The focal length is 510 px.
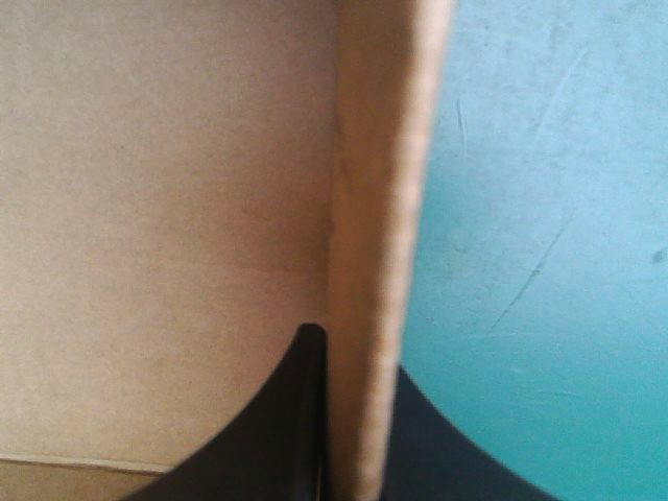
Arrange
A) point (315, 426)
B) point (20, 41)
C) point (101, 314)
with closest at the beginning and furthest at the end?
point (315, 426)
point (20, 41)
point (101, 314)

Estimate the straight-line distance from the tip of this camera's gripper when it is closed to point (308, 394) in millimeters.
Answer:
36

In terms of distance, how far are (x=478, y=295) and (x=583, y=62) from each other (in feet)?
0.243

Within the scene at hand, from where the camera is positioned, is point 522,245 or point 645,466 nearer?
point 522,245

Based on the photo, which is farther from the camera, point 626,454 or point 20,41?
point 626,454

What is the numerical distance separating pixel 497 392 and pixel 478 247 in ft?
0.177

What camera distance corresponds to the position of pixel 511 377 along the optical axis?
0.174m

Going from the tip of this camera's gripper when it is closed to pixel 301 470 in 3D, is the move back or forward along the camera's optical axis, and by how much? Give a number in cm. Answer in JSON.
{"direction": "back", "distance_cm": 5.7}

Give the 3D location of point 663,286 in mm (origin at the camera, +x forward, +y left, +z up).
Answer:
(163, -104, -19)

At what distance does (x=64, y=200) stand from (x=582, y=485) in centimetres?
20.1

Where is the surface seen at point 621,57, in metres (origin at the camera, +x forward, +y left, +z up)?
(0.141, -0.078, 0.046)

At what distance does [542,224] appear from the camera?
157 millimetres

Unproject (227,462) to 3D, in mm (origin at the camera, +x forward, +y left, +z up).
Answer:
(67, 14, -31)

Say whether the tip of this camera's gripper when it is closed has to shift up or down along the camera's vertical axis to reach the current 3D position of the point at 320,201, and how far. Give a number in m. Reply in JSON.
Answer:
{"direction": "up", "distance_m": 0.039}

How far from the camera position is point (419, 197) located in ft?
0.499

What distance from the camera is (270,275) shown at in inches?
6.40

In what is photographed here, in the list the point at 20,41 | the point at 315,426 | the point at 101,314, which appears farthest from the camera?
the point at 101,314

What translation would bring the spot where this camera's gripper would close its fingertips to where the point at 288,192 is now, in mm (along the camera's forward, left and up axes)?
(32, 15, 42)

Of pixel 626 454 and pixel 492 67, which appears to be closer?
pixel 492 67

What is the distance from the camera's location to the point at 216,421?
18.0 centimetres

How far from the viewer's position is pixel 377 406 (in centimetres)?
8.4

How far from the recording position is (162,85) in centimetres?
14.5

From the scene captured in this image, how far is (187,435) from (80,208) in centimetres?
8.7

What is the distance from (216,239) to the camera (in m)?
0.159

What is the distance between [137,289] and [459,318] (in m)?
0.104

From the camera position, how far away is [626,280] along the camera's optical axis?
0.534ft
